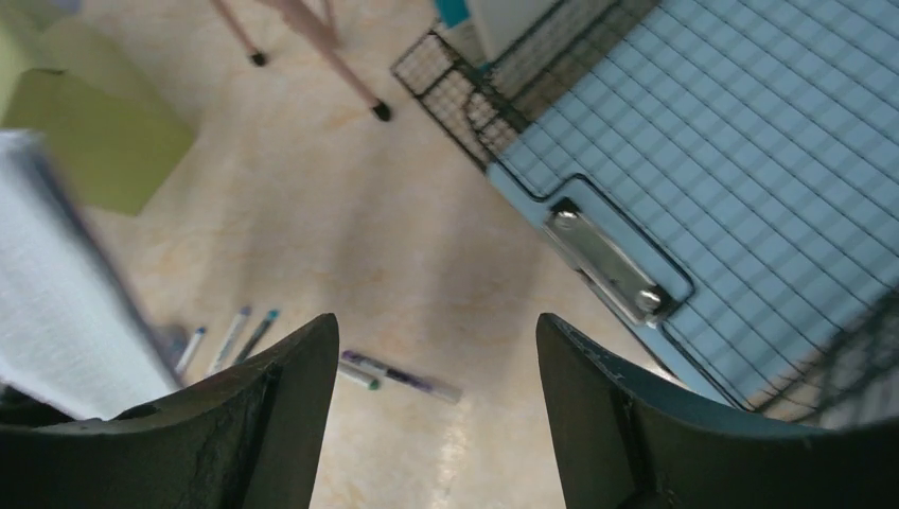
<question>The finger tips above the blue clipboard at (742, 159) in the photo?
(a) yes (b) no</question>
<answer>b</answer>
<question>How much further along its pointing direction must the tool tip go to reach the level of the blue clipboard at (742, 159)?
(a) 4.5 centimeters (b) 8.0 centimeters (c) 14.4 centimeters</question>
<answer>c</answer>
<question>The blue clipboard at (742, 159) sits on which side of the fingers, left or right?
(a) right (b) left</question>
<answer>a</answer>
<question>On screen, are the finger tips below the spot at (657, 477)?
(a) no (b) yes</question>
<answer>a</answer>
